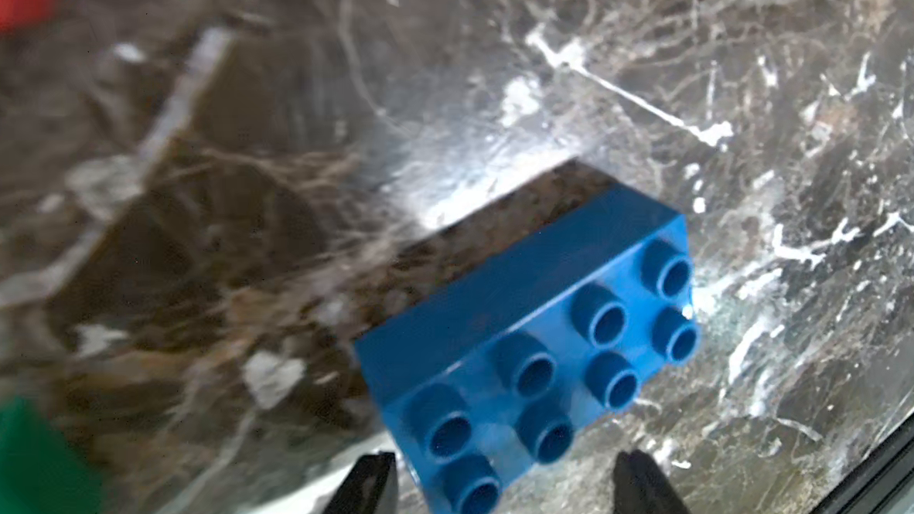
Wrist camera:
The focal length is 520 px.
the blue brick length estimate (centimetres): 6.3
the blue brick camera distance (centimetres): 8.9
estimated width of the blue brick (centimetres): 3.5
